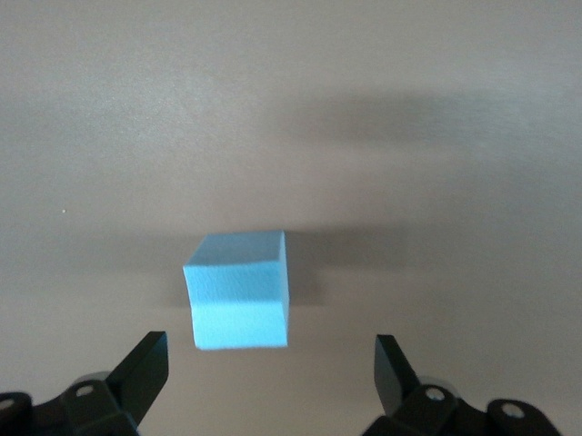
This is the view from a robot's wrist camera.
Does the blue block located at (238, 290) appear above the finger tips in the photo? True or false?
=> true
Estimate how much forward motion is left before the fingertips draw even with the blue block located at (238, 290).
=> 5.0 cm
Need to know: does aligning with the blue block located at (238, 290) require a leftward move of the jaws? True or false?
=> true
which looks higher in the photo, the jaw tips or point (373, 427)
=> the jaw tips
